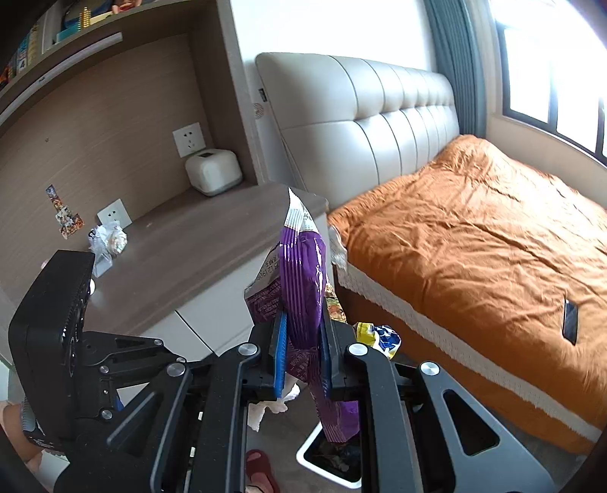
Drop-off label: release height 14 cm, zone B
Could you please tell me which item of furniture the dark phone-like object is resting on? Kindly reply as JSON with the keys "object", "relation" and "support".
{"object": "dark phone-like object", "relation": "on", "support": "bed"}
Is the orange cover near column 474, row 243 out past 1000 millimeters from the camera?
No.
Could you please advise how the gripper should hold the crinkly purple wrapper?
Pinch it gently but firmly.
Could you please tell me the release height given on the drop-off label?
14 cm
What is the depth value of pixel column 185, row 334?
Approx. 341 millimeters.
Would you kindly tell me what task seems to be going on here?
The gripper seems to be putting wrapper litter into a bin.
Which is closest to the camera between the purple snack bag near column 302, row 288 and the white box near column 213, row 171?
The purple snack bag.
